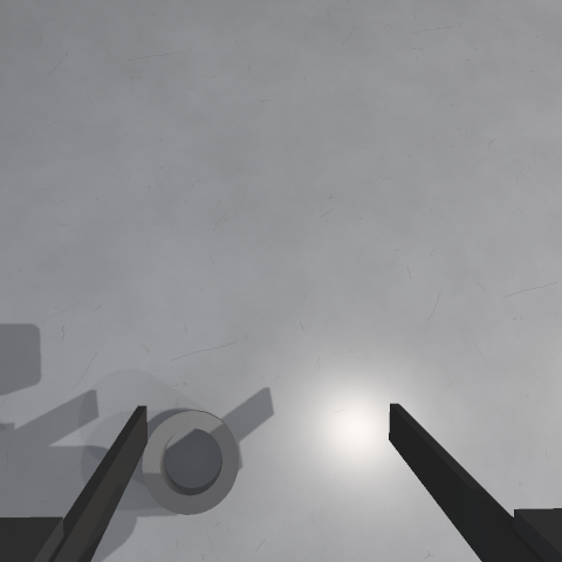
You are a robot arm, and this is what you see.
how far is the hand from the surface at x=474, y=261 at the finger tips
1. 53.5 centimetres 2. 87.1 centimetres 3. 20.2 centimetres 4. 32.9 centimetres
3. 20.2 centimetres

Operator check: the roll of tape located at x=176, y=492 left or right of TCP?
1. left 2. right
1. left

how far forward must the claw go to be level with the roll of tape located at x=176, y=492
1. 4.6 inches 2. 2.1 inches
2. 2.1 inches

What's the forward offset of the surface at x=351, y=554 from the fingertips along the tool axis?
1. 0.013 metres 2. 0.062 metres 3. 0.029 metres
2. 0.062 metres

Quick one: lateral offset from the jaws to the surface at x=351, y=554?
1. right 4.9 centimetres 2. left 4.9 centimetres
1. right 4.9 centimetres

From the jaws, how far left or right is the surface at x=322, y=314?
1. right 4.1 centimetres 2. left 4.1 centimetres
1. right 4.1 centimetres

